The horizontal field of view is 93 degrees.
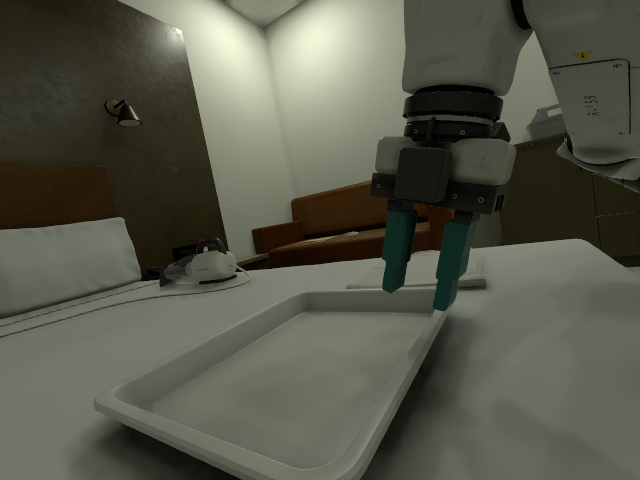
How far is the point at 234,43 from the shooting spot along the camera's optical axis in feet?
8.918

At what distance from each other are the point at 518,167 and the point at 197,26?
8.340 feet

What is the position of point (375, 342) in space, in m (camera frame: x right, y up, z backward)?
(0.061, -0.113, -0.337)

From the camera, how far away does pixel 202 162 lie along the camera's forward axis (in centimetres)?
221.1

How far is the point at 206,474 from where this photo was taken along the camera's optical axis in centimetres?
20.0

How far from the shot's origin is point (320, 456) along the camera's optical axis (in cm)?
19.1

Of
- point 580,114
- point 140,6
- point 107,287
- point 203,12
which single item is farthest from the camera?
point 203,12

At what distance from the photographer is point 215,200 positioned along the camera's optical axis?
2267 millimetres

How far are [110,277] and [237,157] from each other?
4.799 ft

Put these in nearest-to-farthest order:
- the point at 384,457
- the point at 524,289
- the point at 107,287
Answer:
the point at 384,457 → the point at 524,289 → the point at 107,287

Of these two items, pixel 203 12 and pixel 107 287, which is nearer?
pixel 107 287

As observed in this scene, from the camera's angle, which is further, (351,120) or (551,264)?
(351,120)

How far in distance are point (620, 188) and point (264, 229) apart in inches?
89.12

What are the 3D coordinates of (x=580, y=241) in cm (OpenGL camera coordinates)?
(54.1, -0.3, -63.4)

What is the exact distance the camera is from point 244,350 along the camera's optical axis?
1.267 feet

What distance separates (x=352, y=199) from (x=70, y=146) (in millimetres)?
1947

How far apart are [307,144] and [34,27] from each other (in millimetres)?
2024

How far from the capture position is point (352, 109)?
2768 millimetres

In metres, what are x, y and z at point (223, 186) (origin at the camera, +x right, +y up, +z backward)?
(-0.761, 0.422, -2.406)

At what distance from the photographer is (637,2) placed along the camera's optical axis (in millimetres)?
158

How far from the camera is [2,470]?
24.7 centimetres

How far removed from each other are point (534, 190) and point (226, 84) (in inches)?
95.43
